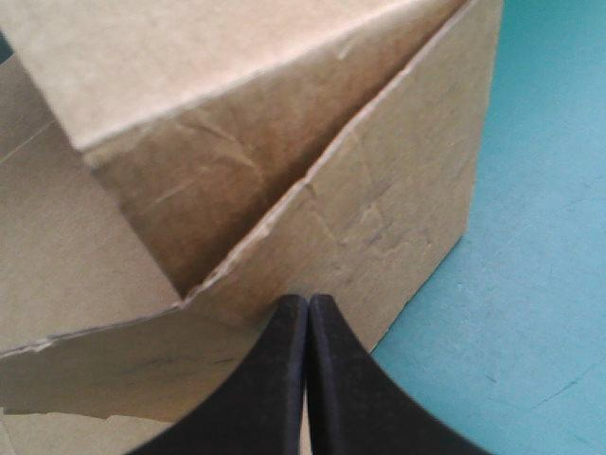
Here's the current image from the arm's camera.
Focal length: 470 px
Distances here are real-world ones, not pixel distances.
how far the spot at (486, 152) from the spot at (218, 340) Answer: approximately 21.9 cm
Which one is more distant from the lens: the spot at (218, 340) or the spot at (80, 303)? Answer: the spot at (80, 303)
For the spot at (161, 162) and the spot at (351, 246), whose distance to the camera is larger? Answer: the spot at (351, 246)
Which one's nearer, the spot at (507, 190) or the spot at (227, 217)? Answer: the spot at (227, 217)
